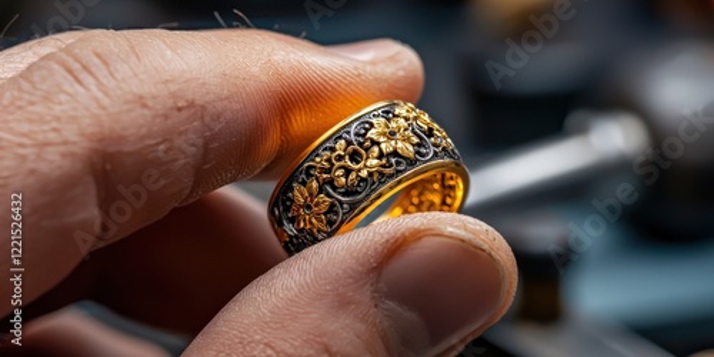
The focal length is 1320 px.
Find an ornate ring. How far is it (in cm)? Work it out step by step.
Position in the image: (367, 176)
Endpoints: (269, 214), (451, 143)
Size in pixels = sqrt((451 - 269)**2 + (214 - 143)**2) = 195 px
True size ~ 2.1 cm
Depth = focal length * true size / size in pixels = 1320 * 2.1 / 195 = 14.2 cm
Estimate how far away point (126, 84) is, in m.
0.12
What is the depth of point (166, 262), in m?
0.17
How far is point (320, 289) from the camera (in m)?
0.12
